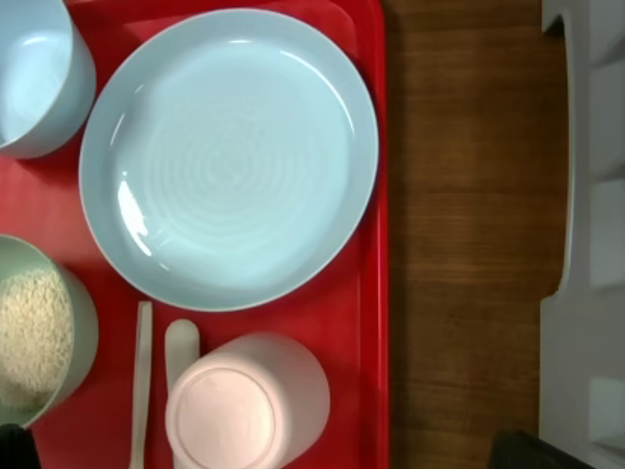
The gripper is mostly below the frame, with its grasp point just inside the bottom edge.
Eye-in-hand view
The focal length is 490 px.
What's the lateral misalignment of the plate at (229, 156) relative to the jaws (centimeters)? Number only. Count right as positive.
-2.3
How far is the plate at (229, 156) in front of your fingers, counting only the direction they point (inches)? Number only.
9.5
